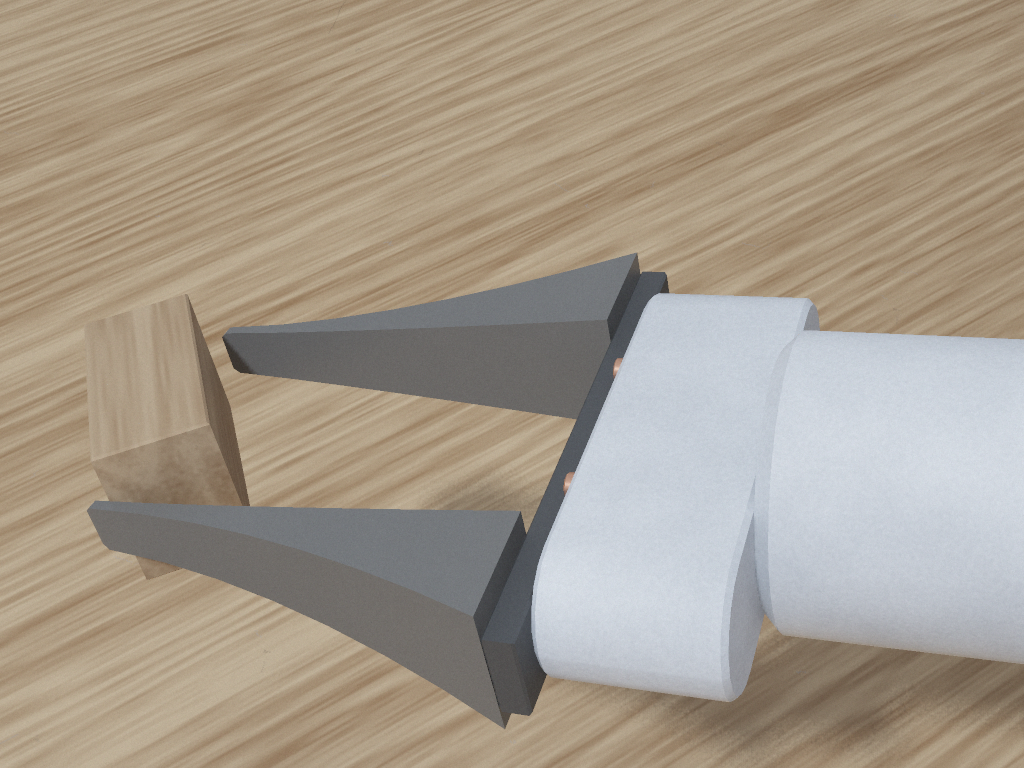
distance camera to the point at column 225, row 511: 10.5 inches
measured distance the block at column 160, row 413 to the point at column 643, row 508: 4.1 inches
farther item, the point at column 694, row 497 vs the block at column 160, row 413: The block at column 160, row 413
the point at column 257, row 330–the point at column 825, row 57 distance: 18.7 inches
closer one (the point at column 825, row 57, the point at column 643, row 508): The point at column 643, row 508
straight-line distance the point at column 353, row 552 to the point at column 225, row 511: 1.3 inches
Euclidean distance the point at column 723, row 556 to the point at column 694, row 497: 0.6 inches
estimated depth of the point at column 723, row 556: 8.9 inches
